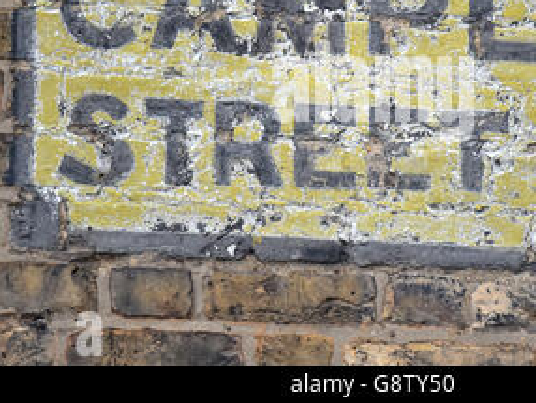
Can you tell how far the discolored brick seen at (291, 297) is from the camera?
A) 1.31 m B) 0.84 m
A) 1.31 m
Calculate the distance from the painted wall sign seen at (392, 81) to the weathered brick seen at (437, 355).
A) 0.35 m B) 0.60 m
A) 0.35 m
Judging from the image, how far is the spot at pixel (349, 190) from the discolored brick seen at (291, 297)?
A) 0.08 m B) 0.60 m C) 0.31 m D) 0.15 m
D) 0.15 m
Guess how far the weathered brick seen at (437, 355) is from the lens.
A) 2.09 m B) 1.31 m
B) 1.31 m
